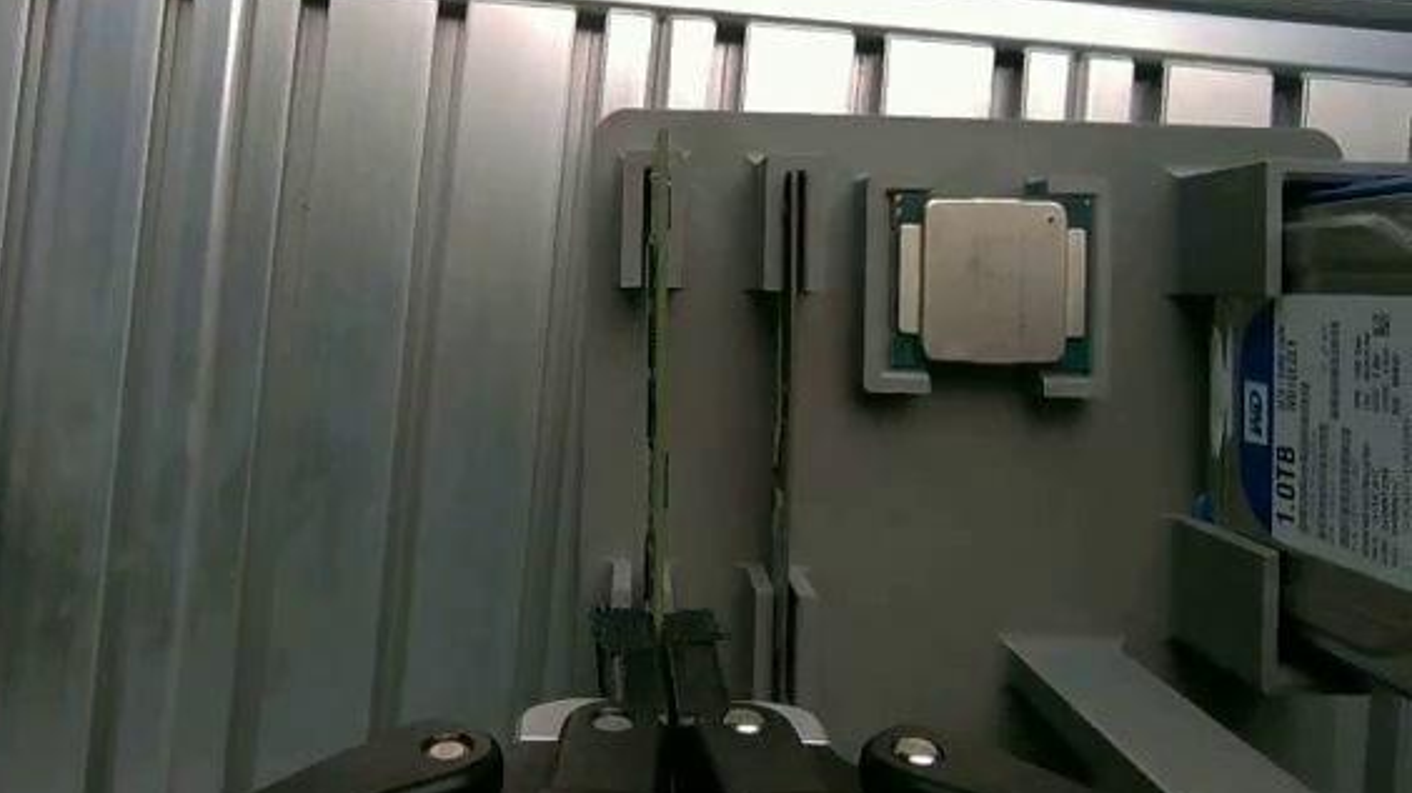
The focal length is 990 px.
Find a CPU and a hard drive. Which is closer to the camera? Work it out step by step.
CPU: pixel (992, 281), depth ≈ 25.5 cm
Hard drive: pixel (1343, 449), depth ≈ 21.1 cm
Depths: 21.1 < 25.5
Closer: hard drive
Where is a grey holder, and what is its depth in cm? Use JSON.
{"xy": [937, 524], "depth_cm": 26.6}
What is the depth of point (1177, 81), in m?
0.278
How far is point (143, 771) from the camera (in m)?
0.274
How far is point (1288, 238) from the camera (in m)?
0.232
